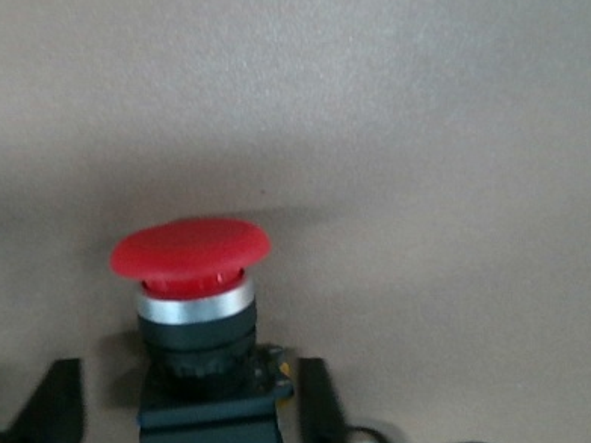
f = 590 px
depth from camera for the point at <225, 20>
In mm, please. about 155 millimetres
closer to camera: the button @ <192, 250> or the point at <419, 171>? the button @ <192, 250>
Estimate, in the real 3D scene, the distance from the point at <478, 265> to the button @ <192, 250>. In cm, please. about 8.4 centimetres
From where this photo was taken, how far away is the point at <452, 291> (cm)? about 17.7 centimetres
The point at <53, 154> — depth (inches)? about 6.1 inches
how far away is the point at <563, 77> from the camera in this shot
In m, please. about 0.172 metres
